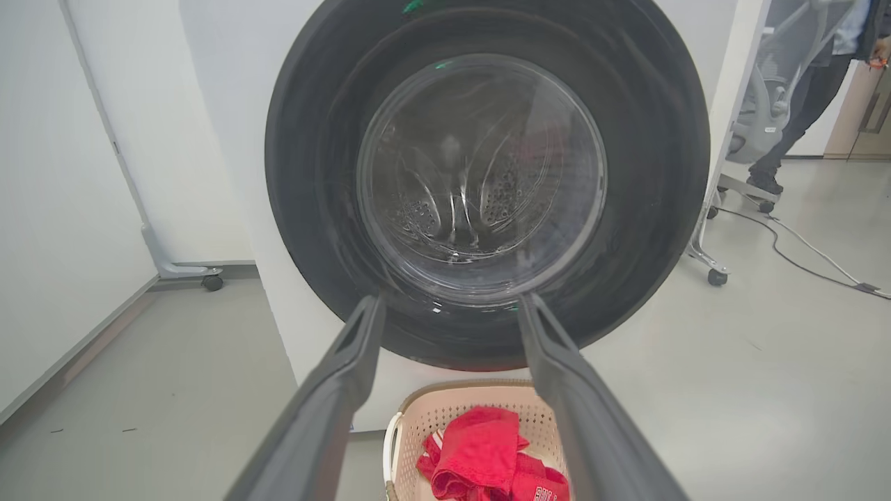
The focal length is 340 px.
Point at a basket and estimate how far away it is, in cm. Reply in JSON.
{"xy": [443, 401], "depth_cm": 54.9}
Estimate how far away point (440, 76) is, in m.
0.369
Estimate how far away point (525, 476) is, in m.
0.444
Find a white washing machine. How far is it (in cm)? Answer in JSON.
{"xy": [440, 148], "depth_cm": 43.6}
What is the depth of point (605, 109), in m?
0.361
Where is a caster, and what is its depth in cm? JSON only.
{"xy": [715, 277], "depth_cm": 105.9}
